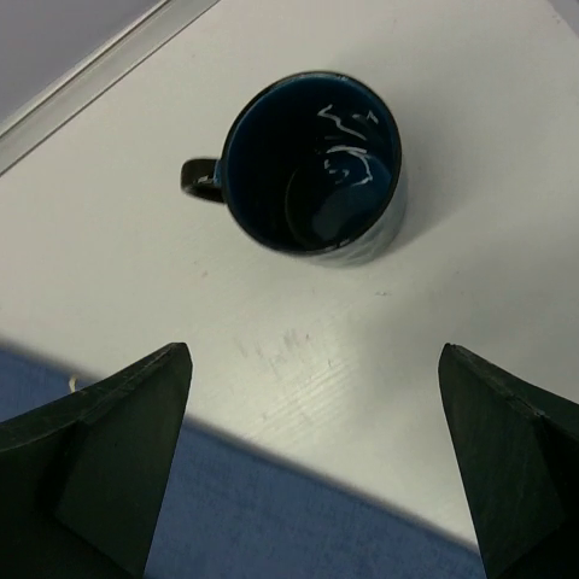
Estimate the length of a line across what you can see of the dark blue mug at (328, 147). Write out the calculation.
Real size ≈ 8.7 cm
Endpoints: (244, 230), (380, 98)
Apparent size = √((380 − 244)² + (230 − 98)²) = 190 px
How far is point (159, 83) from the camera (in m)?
0.347
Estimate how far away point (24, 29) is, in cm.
33.0
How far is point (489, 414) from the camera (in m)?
0.107
